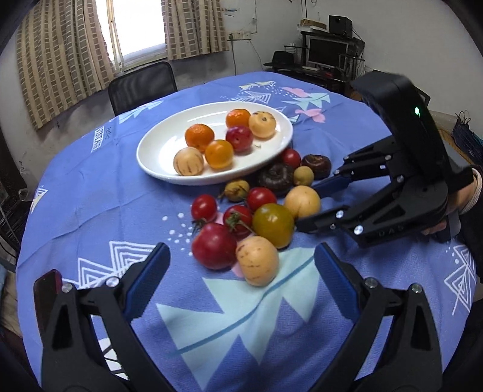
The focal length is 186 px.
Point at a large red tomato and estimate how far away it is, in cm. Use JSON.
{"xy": [214, 246], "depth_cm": 14.5}
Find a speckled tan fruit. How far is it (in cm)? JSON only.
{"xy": [257, 261], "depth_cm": 13.0}
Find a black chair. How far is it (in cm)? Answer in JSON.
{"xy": [142, 85], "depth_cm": 86.9}
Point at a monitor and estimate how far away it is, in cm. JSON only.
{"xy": [327, 52], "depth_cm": 121.0}
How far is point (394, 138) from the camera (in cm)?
14.1
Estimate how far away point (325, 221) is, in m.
0.150
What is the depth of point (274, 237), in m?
0.156
